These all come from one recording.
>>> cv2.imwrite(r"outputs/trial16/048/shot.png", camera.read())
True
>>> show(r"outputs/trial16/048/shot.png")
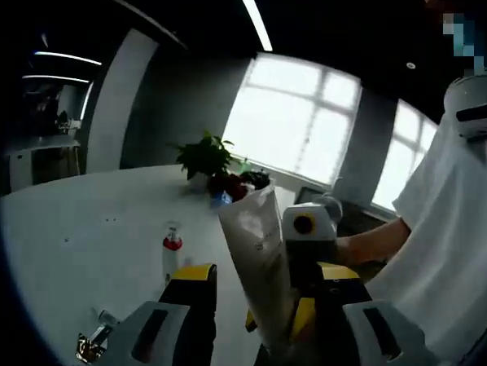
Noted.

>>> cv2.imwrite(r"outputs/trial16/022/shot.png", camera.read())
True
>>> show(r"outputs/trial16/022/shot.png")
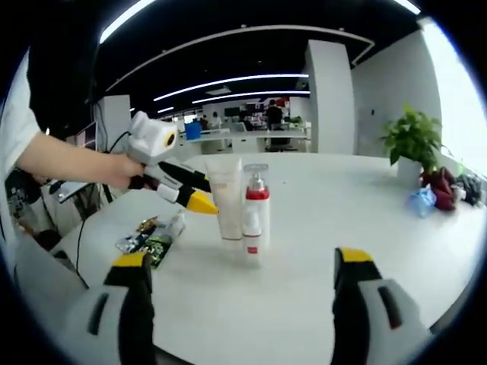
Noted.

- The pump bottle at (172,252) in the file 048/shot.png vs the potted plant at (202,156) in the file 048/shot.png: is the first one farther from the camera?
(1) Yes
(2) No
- 2
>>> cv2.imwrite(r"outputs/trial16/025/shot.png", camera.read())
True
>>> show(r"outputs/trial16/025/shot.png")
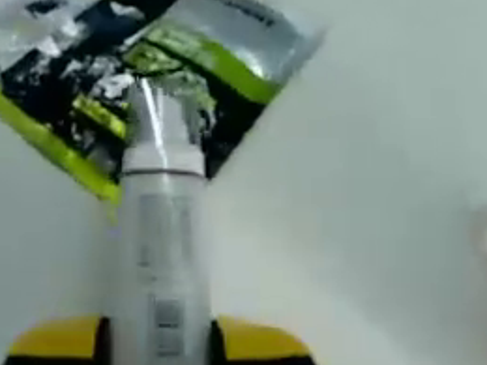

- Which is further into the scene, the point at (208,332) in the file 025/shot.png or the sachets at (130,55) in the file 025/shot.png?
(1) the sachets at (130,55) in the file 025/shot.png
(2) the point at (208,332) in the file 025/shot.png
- 1
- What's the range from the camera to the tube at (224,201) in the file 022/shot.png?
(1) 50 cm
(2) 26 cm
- 2
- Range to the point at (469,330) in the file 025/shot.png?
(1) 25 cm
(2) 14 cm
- 2
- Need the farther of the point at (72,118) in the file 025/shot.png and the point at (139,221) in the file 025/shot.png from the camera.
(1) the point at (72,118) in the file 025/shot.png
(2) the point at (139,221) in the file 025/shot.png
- 1
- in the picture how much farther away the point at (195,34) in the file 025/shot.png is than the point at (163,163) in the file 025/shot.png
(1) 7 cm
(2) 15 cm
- 1
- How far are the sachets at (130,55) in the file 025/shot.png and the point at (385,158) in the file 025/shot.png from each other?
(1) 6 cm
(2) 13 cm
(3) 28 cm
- 2
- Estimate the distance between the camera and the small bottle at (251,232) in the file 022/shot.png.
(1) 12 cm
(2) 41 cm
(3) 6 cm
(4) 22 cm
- 4
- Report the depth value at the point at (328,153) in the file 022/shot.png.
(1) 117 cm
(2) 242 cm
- 2
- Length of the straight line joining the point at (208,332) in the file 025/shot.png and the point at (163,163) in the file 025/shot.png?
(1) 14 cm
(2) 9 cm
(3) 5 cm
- 3
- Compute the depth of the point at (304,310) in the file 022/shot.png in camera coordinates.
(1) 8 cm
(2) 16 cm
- 2
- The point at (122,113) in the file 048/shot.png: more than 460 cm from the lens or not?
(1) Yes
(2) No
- 2
